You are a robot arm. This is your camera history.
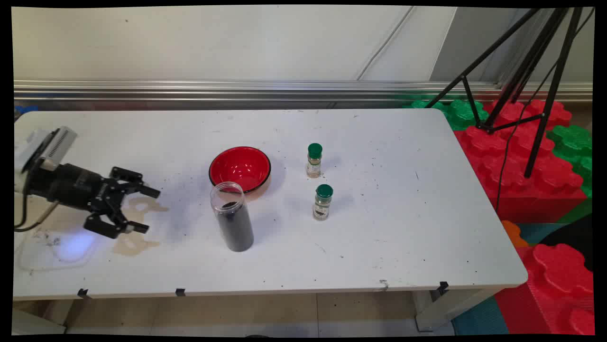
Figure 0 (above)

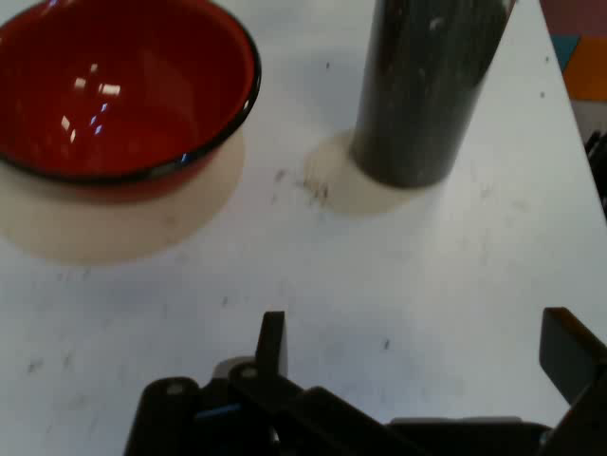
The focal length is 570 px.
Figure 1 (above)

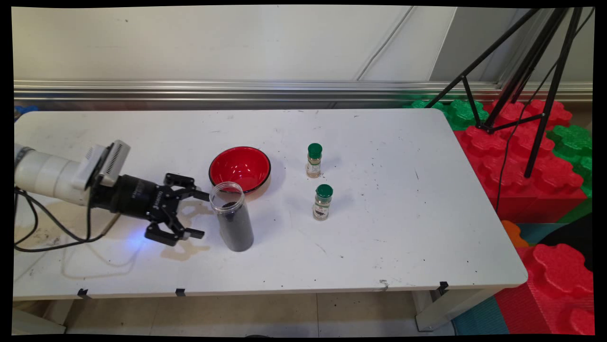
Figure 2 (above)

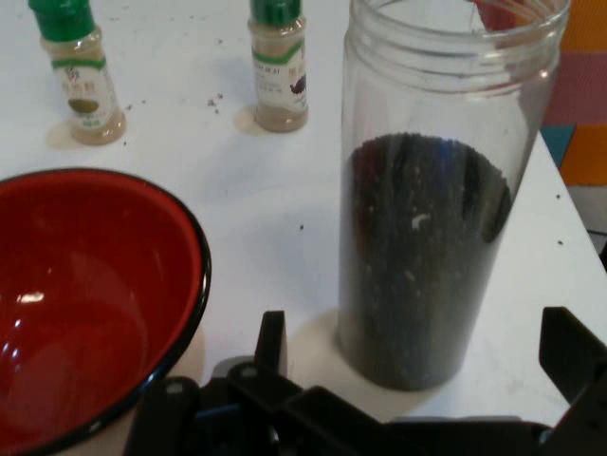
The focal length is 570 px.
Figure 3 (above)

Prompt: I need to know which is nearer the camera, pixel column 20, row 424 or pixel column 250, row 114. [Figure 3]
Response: Pixel column 20, row 424.

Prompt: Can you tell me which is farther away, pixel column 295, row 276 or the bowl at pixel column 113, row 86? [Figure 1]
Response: The bowl at pixel column 113, row 86.

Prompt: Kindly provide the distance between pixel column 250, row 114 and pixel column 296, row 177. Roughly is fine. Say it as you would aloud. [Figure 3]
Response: Three inches.

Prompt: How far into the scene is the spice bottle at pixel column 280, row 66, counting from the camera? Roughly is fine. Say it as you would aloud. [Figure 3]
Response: Fifteen inches.

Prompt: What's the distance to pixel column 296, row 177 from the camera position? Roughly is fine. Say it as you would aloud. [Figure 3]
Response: Fifteen inches.

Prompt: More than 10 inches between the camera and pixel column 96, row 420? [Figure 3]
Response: Nope.

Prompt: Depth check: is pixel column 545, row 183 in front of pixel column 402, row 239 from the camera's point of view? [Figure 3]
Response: Nope.

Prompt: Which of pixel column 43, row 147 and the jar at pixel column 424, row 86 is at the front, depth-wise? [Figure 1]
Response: The jar at pixel column 424, row 86.

